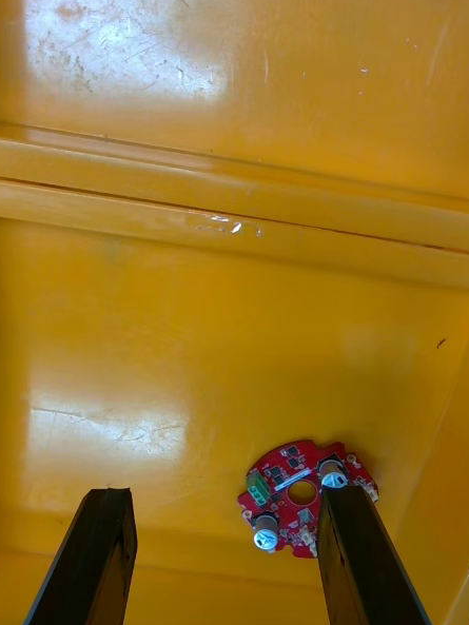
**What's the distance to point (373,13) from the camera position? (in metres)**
0.20

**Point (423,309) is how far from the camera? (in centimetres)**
25

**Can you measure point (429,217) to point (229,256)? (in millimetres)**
108

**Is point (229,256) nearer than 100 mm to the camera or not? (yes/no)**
No.

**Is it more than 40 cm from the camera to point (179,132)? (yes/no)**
No.

